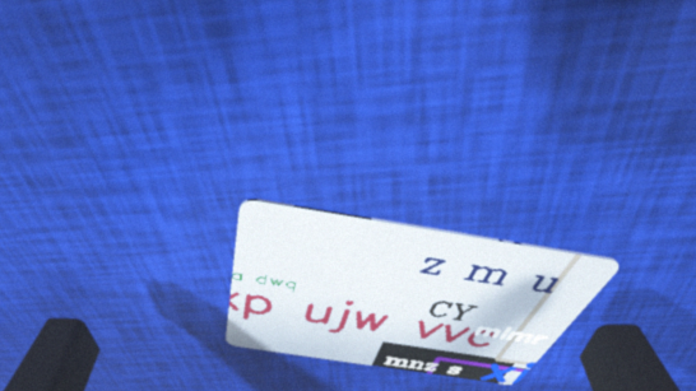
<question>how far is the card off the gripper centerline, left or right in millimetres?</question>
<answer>17 right</answer>
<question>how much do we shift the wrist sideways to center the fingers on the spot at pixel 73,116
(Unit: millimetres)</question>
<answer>51 left</answer>
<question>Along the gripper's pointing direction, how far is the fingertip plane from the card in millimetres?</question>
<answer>19</answer>
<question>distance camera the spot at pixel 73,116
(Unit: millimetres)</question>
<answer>97</answer>
